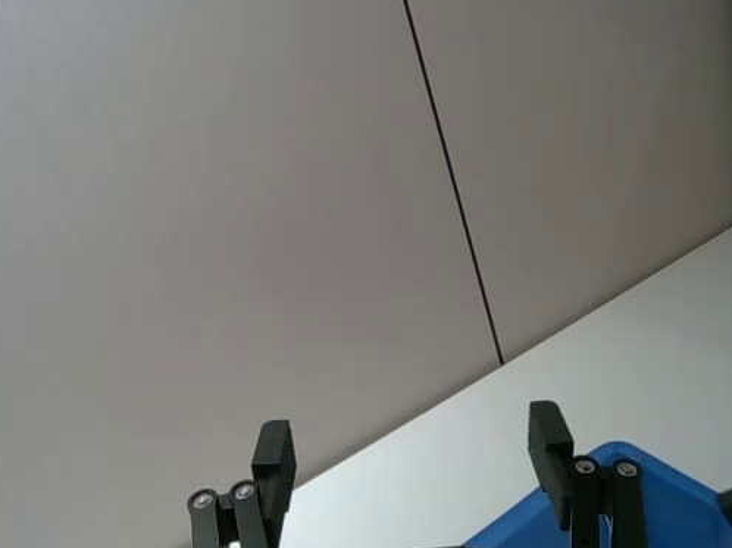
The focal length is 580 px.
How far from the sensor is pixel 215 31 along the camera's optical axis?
42.7 centimetres

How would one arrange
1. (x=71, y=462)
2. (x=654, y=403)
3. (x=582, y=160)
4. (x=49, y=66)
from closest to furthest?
(x=49, y=66) → (x=71, y=462) → (x=654, y=403) → (x=582, y=160)

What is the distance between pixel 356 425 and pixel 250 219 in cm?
21.8

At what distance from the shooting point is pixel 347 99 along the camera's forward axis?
0.481 m

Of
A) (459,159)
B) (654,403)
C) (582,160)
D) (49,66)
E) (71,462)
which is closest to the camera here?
(49,66)

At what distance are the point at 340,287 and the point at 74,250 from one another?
0.210 meters

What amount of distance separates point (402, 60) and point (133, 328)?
31.1cm

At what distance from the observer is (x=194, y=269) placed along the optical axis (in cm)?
45.8

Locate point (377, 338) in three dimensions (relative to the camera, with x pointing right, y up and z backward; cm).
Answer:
(1.1, -5.9, -54.0)

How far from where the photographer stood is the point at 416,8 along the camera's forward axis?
492mm

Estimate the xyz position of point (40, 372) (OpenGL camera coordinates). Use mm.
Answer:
(-231, -69, -425)

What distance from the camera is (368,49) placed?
0.481 meters

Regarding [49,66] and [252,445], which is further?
[252,445]

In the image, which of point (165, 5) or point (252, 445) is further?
point (252, 445)

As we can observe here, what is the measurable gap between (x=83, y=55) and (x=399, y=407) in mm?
398

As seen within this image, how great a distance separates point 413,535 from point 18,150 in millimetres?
387

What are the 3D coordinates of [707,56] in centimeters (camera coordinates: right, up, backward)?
(40.1, 25.5, -64.2)

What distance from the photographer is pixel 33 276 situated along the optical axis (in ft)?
1.347

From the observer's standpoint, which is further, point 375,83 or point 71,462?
point 375,83

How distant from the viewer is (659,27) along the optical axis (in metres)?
0.604

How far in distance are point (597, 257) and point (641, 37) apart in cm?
24.5

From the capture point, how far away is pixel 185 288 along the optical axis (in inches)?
18.01

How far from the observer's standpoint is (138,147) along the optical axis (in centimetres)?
42.2
